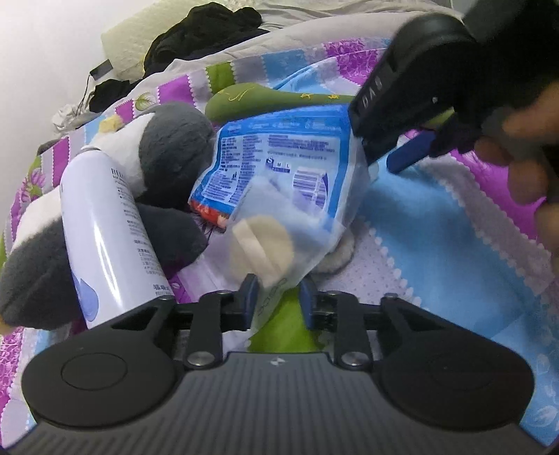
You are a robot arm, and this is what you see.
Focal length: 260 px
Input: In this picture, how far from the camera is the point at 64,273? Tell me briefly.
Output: The distance from the camera to the point at 64,273 is 14.5 centimetres.
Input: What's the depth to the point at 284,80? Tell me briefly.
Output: The camera sees the point at 284,80 at a depth of 39.7 centimetres.
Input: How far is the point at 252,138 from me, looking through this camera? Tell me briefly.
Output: From the viewpoint of this photo, the point at 252,138 is 19.7 centimetres away.
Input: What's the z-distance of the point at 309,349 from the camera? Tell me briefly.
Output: The point at 309,349 lies at roughly 13.4 centimetres from the camera.
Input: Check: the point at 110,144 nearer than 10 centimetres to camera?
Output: No.
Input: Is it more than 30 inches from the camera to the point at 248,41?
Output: No.
